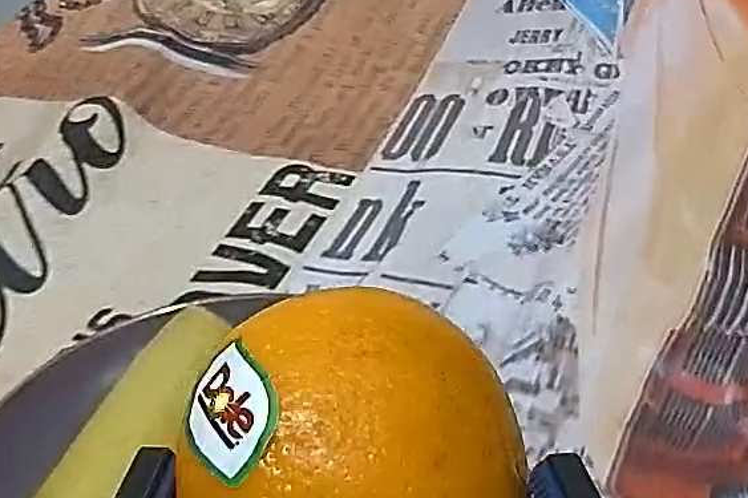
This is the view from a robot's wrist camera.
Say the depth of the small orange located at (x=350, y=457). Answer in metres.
~0.095 m.

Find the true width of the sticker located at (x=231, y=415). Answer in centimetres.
~1.3 cm.

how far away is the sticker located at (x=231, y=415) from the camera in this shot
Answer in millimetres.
~100 mm.

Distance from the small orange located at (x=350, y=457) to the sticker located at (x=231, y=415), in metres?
~0.016 m.

